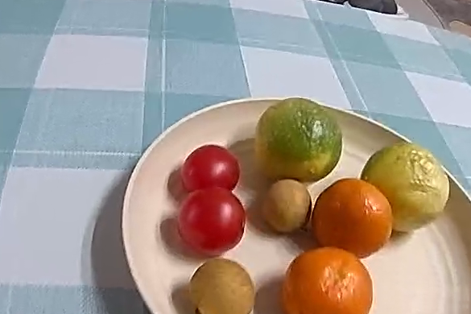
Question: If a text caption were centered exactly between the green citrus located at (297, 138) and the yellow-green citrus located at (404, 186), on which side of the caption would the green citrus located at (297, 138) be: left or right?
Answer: left

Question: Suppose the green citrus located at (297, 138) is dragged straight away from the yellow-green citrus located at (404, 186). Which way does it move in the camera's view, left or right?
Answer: left

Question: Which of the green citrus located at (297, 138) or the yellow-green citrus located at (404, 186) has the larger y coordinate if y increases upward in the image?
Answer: the green citrus

